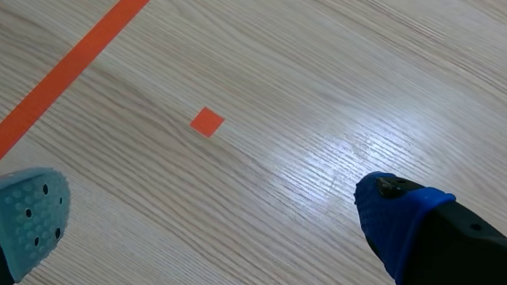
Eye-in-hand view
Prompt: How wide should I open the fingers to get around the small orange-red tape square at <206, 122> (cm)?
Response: Approximately 1.9 cm.

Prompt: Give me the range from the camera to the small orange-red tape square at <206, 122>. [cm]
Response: Approximately 28.4 cm.

